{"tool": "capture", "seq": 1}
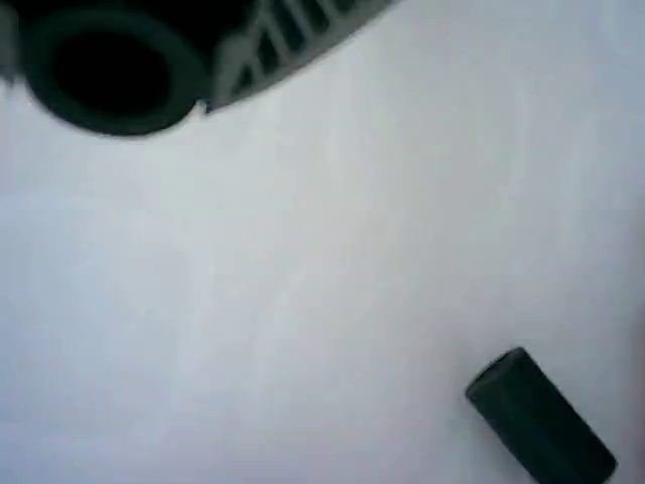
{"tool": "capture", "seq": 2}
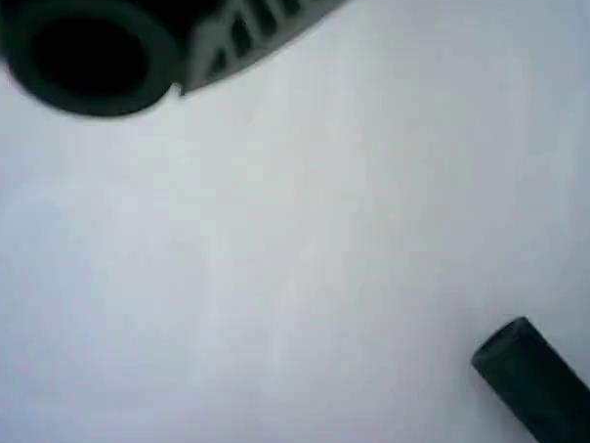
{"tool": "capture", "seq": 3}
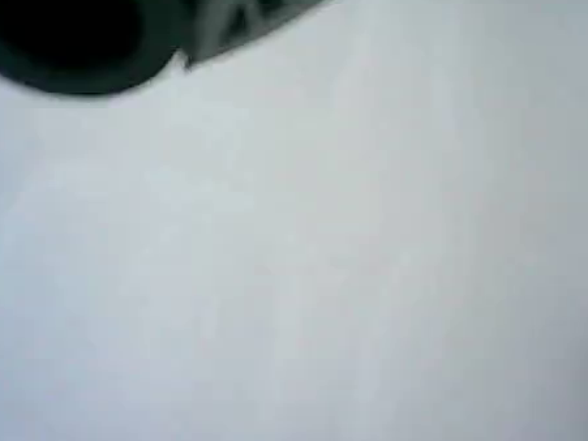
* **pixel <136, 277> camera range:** 262 millimetres.
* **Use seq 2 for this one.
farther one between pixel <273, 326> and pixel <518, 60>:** Pixel <273, 326>.
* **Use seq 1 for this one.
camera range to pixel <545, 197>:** 238 millimetres.
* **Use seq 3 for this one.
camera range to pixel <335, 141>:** 240 millimetres.
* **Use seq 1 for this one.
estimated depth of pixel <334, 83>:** 231 millimetres.
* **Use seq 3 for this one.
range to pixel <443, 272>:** 246 millimetres.
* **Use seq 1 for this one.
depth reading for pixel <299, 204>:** 246 millimetres.
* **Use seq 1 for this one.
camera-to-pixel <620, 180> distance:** 234 millimetres.
